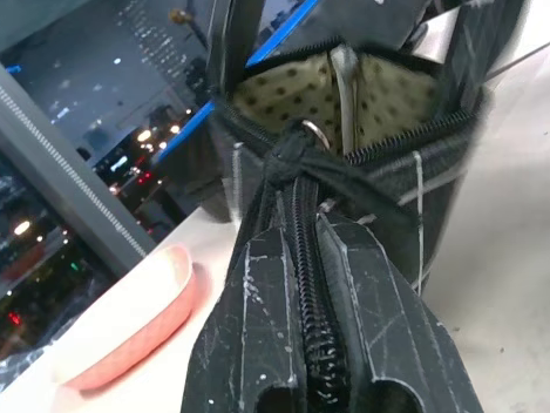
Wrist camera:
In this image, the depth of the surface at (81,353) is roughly 0.474 m.
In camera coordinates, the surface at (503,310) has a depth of 0.185 m.
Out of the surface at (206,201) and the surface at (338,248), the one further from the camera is the surface at (206,201).
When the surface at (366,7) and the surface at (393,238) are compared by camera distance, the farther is the surface at (366,7).
